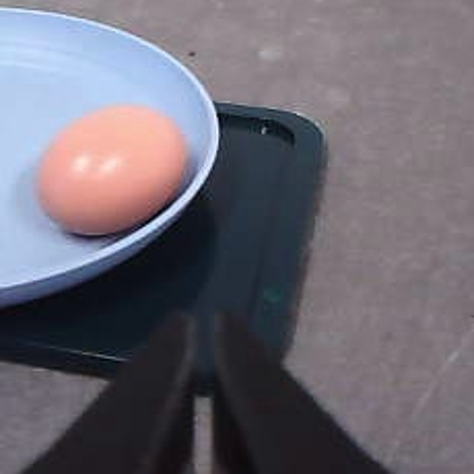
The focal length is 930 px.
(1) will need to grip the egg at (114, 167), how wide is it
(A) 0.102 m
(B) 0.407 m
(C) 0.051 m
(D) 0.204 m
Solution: C
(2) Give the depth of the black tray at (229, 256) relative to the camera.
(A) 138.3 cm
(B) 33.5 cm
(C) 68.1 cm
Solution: B
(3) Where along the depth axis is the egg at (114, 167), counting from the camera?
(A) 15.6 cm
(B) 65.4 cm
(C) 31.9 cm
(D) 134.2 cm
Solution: C
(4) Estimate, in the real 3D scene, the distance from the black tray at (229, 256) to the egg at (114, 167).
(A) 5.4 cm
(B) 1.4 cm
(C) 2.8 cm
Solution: A
